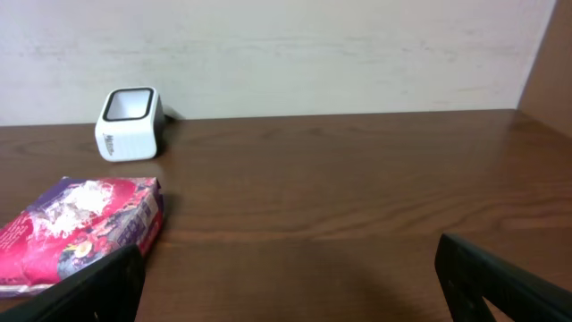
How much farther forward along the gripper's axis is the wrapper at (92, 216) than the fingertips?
~15.4 cm
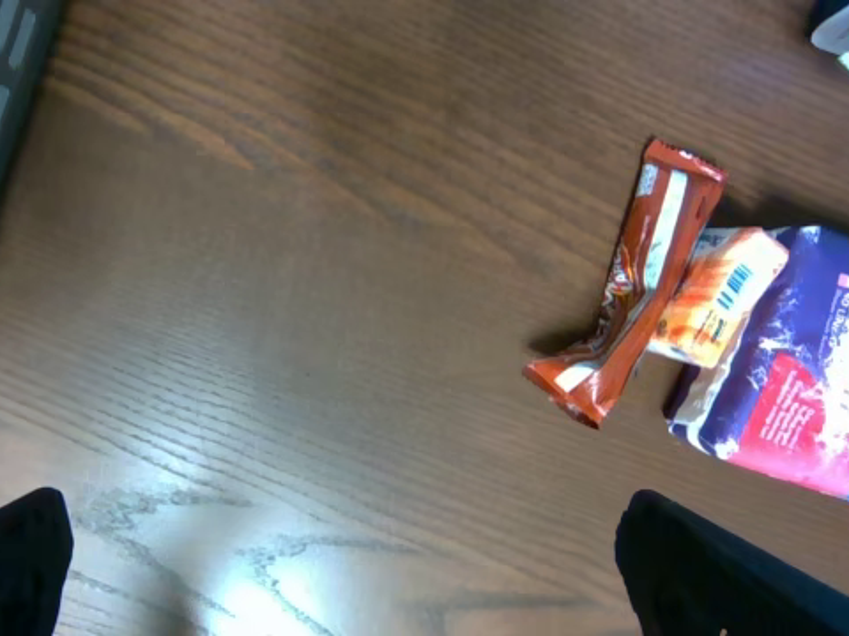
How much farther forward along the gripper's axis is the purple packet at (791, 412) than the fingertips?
~17.6 cm
